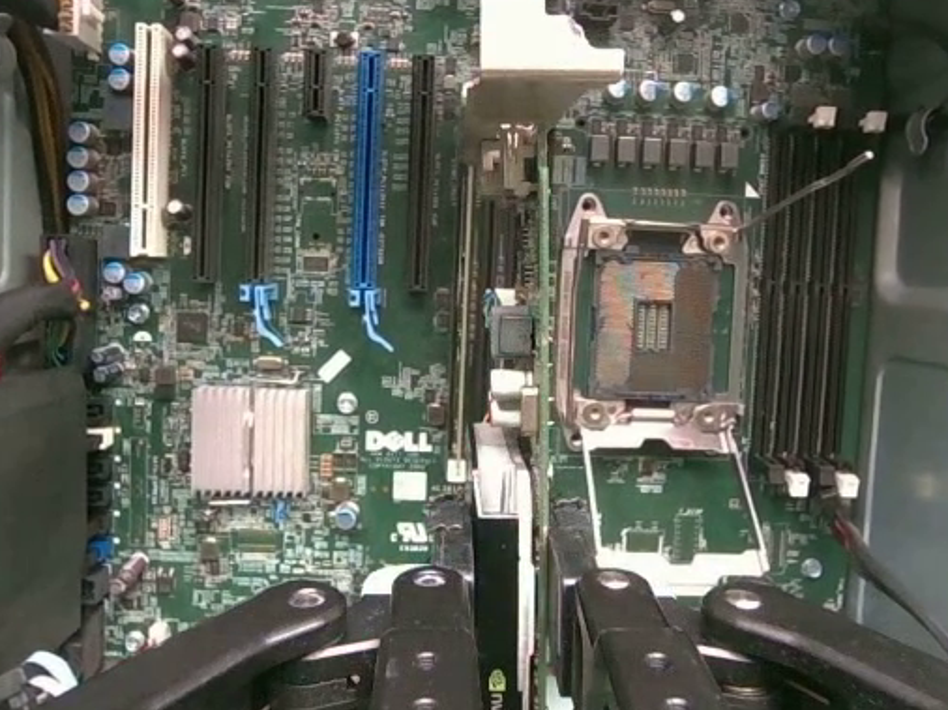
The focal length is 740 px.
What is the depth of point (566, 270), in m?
0.294
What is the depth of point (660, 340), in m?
0.296
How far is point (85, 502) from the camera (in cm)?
26.4
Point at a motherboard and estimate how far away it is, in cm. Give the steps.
Location: (347, 300)
Endpoints: (102, 298), (864, 298)
Apparent size = 864 - 102 = 762 px
Actual size ≈ 30.3 cm
Depth = focal length × actual size / apparent size = 740 × 30.3 / 762 = 29.4 cm
